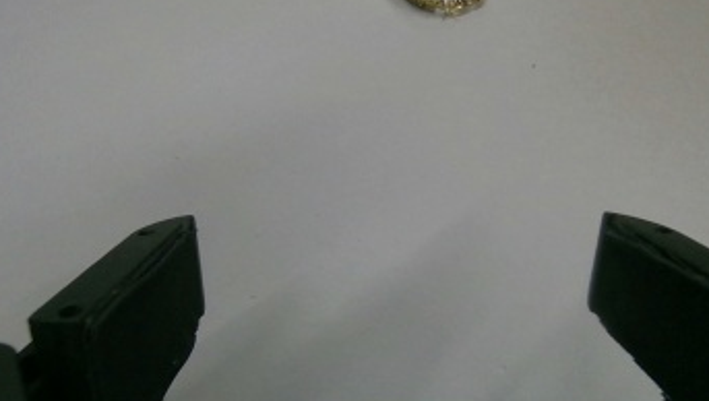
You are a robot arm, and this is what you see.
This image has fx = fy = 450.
What's the camera depth reading for the point at [420, 383]? Roughly is fine. Say it as you would aloud. Answer: Twelve centimetres
Find out if the point at [563, 282] is farther than 8.4 centimetres from the camera
Answer yes or no. Answer: Yes
From where this photo was taken, how far away is the point at [346, 313]? Roughly is fine. Say it as you would aloud. Answer: Thirteen centimetres
Does the point at [670, 178] appear deeper in the image than the point at [393, 360]? Answer yes or no. Answer: Yes
